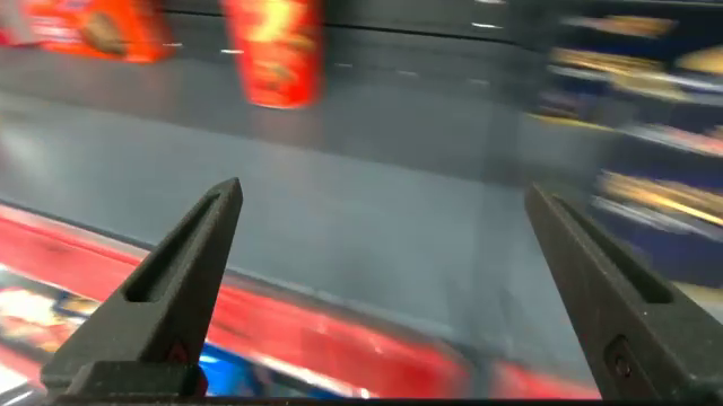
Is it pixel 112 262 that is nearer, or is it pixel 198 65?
pixel 112 262

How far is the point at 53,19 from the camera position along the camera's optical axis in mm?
454

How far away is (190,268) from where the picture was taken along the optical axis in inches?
3.33

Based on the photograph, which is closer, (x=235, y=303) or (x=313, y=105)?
(x=235, y=303)

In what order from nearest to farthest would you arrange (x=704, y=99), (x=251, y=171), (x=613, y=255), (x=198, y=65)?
1. (x=613, y=255)
2. (x=704, y=99)
3. (x=251, y=171)
4. (x=198, y=65)

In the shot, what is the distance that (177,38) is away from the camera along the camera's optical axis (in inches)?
18.37

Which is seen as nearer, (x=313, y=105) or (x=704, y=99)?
(x=704, y=99)

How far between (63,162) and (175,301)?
323 mm

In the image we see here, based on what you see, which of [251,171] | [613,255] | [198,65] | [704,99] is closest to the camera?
[613,255]

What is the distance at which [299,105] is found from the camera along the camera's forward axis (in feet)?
1.285

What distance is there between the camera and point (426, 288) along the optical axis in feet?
0.766

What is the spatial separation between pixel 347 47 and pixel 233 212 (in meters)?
0.374

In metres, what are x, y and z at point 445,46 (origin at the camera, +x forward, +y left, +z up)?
(0.407, -0.095, 0.172)

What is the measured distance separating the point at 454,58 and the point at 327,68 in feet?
0.488

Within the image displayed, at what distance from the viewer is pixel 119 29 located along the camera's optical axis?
1.458 ft

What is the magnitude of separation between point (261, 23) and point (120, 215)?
20.5 cm

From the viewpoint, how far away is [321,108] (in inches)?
15.28

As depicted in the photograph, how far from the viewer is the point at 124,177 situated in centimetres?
30.2

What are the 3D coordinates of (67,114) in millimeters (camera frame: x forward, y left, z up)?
(372, 296, 89)

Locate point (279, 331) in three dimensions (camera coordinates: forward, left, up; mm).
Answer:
(216, 47, -76)

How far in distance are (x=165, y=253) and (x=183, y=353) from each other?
2.4cm

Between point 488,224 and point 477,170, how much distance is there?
0.064 meters

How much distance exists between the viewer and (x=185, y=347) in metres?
0.081
